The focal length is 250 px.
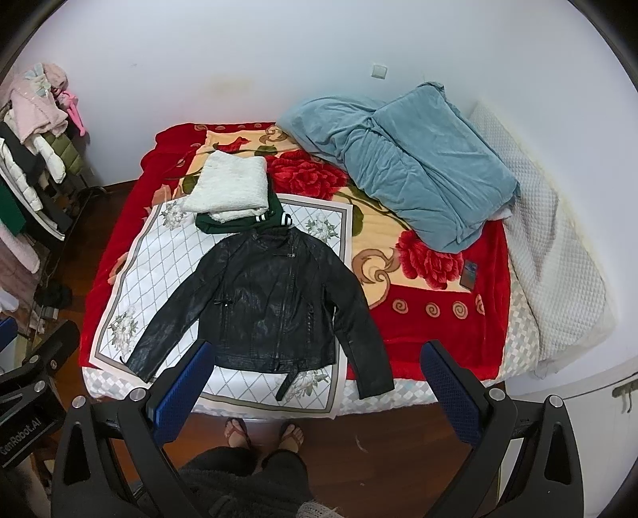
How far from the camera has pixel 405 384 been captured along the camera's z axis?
774 millimetres

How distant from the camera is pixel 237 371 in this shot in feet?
2.508

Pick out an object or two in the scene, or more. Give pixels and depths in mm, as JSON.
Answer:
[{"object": "folded green garment", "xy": [225, 227], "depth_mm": 1011}, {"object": "phone", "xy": [469, 274], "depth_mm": 1046}, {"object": "folded white knit", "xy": [229, 187], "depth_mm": 952}, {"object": "black leather jacket", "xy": [271, 302], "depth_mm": 903}, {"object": "white patterned sheet", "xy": [159, 259], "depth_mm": 934}, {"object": "crumpled blue blanket", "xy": [406, 171], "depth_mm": 1081}]

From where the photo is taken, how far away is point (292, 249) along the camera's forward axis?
3.249 feet

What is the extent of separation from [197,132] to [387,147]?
1327 mm

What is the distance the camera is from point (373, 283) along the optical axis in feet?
3.214

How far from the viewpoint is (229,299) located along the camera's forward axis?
2.940 ft

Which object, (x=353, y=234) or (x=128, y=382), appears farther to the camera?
(x=353, y=234)

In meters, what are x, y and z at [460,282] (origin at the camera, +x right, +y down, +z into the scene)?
(0.673, 0.067, 1.020)

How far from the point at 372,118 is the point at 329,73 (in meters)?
0.494

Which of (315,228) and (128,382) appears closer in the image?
(128,382)

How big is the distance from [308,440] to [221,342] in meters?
0.796

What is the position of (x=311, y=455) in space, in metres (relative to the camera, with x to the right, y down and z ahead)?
(-0.047, 1.034, 1.055)

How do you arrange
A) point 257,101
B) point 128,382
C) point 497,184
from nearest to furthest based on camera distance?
1. point 128,382
2. point 497,184
3. point 257,101

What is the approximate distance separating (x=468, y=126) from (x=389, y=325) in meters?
1.153

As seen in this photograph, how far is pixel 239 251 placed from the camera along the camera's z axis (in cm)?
100.1

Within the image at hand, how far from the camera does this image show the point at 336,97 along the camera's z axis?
1.229 metres

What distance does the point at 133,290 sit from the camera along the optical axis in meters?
0.832
